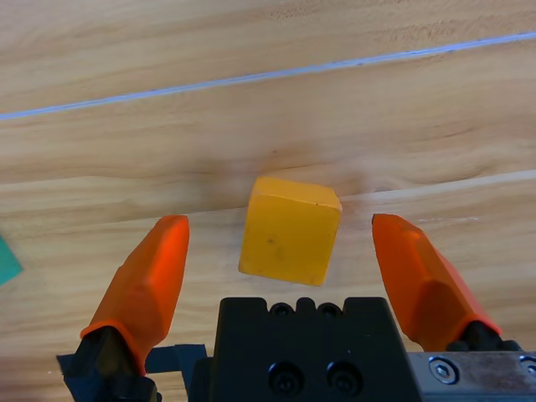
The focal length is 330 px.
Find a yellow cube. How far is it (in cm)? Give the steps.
Position in the image: (291, 229)
Edges: (245, 223), (335, 238)
Span in pixels = √((335 − 245)² + (238 − 223)²) = 91 px
Actual span ≈ 4.0 cm
Depth = focal length × actual span / span in pixels = 330 × 4.0 / 91 = 14.5 cm
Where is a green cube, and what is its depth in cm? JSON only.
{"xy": [7, 260], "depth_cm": 19.4}
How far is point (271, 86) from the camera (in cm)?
16.4
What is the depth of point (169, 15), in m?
0.157
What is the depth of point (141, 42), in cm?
16.1
